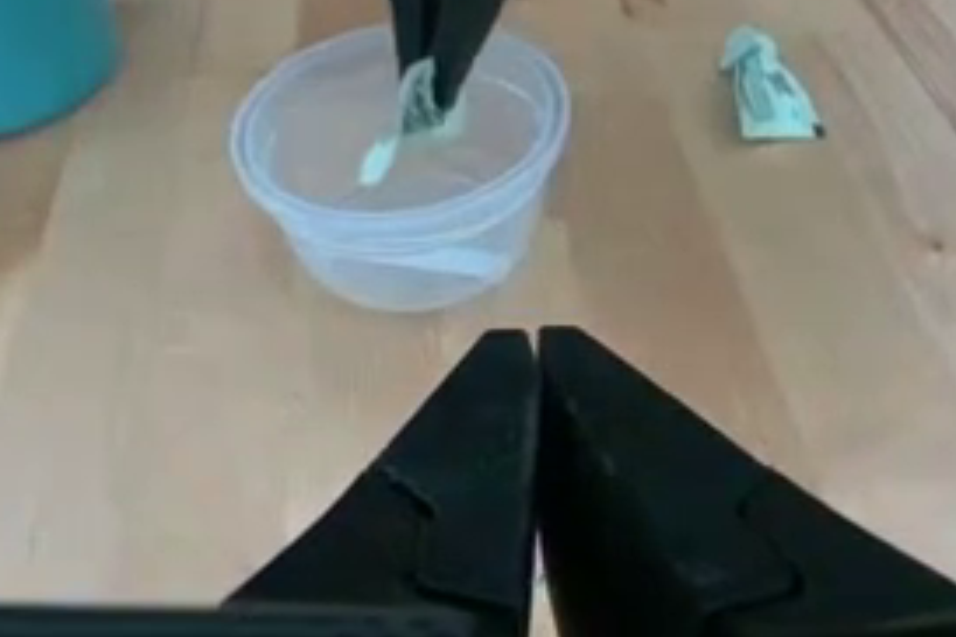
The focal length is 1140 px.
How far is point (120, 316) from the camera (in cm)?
38.2
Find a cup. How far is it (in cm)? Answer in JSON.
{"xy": [320, 218], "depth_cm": 33.2}
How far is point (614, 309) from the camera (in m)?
0.355
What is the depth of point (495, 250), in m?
0.350
